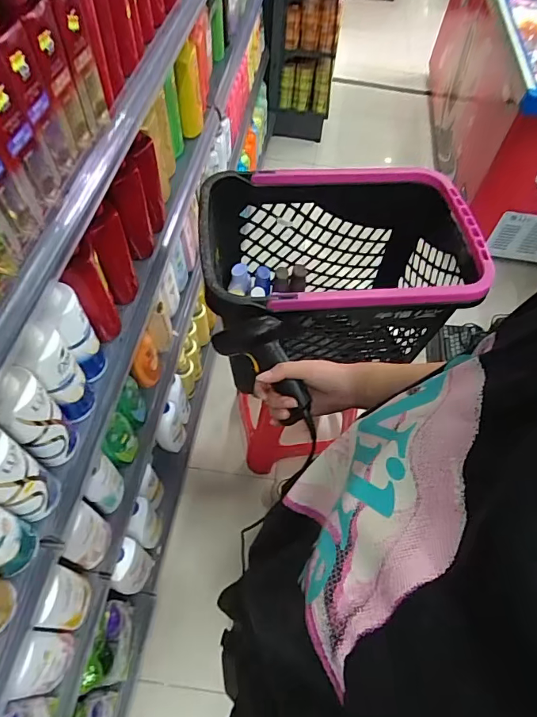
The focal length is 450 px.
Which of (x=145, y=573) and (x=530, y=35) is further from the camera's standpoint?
(x=530, y=35)

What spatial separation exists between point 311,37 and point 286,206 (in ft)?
6.197

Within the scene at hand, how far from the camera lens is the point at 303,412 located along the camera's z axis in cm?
57.7

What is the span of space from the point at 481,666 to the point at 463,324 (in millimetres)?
1695

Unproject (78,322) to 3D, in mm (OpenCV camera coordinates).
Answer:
(-296, -56, 701)

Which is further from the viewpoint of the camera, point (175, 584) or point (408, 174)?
point (175, 584)

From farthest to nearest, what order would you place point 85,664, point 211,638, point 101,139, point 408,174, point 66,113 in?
point 211,638, point 408,174, point 85,664, point 101,139, point 66,113

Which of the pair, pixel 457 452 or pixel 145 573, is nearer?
pixel 457 452

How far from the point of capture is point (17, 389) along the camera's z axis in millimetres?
588

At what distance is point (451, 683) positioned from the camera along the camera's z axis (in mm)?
212

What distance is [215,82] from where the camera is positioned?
4.926 feet

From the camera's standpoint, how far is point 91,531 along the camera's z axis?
0.878 metres

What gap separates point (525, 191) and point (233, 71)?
1228 millimetres

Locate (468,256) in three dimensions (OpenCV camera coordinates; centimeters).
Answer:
(42.4, -21.6, 95.2)

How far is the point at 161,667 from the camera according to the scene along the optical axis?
4.017 ft

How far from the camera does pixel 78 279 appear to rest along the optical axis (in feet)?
2.354

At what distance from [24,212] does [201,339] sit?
3.289 ft

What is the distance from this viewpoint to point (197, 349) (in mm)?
1468

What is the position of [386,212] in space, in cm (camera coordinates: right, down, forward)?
(28.9, -35.7, 110.2)

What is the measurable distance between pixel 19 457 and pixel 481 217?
1.935 meters

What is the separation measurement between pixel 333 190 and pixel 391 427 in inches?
32.21

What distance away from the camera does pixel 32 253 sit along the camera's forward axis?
552mm

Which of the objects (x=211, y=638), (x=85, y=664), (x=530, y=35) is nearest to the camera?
(x=85, y=664)
